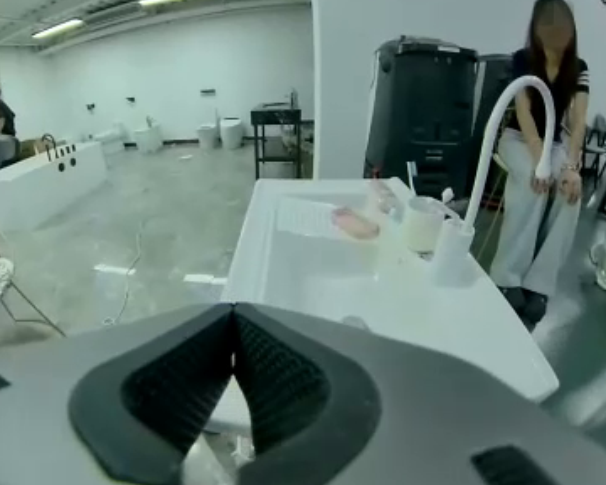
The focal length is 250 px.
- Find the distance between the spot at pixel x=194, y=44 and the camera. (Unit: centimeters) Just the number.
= 340.8
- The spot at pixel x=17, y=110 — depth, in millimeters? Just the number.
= 2399
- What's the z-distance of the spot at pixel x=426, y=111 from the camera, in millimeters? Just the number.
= 1341
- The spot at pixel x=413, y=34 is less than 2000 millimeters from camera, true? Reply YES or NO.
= YES
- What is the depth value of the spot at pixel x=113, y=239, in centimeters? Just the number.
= 178.1
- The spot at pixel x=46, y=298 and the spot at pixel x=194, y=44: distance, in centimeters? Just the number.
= 463.7
